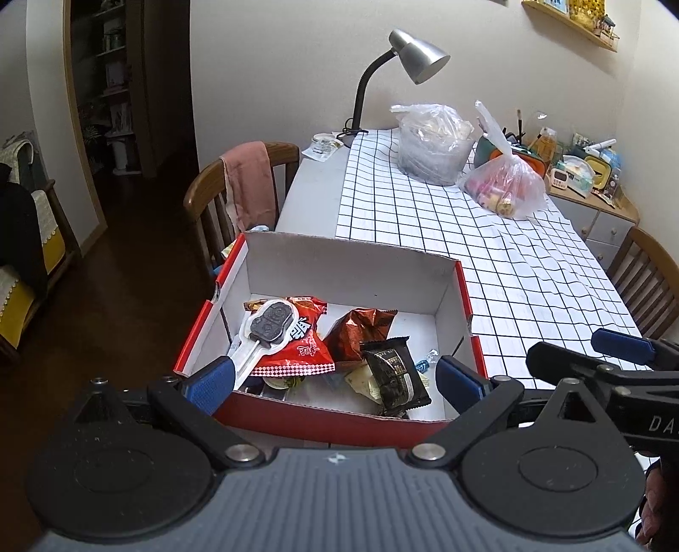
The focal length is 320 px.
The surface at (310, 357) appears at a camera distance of 309 mm.
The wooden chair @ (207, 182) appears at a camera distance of 695 mm.
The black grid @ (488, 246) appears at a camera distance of 601 mm.
